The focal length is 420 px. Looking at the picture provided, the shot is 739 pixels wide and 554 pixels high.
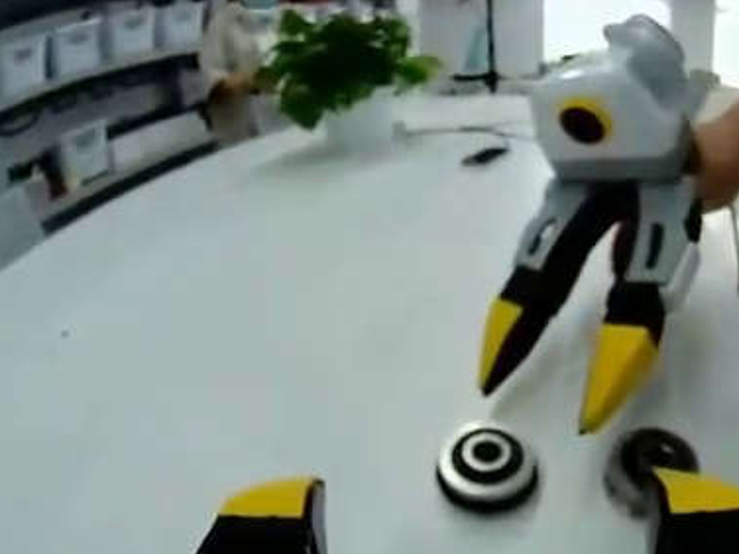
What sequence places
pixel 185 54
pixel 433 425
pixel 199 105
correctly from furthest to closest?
pixel 199 105 > pixel 185 54 > pixel 433 425

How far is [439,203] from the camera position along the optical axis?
1.584 feet

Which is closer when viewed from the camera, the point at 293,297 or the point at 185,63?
the point at 293,297

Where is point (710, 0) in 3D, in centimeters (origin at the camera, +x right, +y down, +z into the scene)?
(357.3, -330.6, 275.1)

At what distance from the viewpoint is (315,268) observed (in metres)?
0.382

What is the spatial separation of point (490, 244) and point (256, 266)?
0.744 ft

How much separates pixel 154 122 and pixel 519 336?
8.497 ft

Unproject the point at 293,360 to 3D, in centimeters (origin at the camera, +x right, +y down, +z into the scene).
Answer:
(-5.1, 5.4, 26.9)

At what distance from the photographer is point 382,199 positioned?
1.715 ft

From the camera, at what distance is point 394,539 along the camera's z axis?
15.0 centimetres

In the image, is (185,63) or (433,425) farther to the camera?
(185,63)

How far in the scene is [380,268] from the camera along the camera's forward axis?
36.0 cm

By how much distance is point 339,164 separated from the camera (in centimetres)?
74.8

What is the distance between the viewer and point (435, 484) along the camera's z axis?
171 mm

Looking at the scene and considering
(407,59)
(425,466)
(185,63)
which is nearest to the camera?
(425,466)

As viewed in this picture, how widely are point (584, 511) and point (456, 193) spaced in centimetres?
42.5

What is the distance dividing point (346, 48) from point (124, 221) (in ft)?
1.687

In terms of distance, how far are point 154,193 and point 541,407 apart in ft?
2.980

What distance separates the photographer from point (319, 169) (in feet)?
2.389

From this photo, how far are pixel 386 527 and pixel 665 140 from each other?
0.709 feet

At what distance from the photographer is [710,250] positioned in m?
0.303

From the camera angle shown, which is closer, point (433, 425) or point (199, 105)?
point (433, 425)

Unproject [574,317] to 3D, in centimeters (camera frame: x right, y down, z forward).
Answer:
(13.8, 2.8, 25.6)
